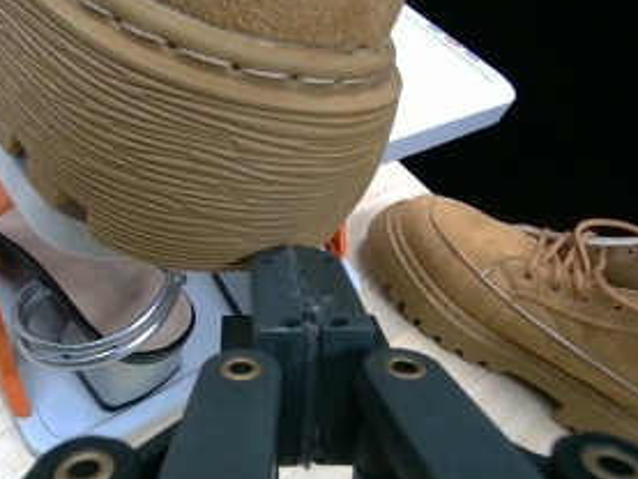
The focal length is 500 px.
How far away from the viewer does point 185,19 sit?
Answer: Approximately 86 millimetres
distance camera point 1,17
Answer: Approximately 87 millimetres
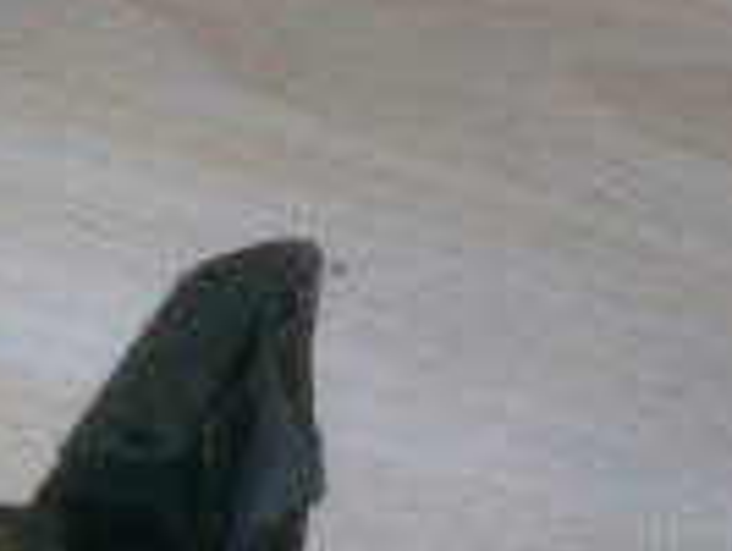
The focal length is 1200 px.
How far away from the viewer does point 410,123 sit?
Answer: Approximately 178 millimetres
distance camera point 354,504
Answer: Approximately 151 millimetres
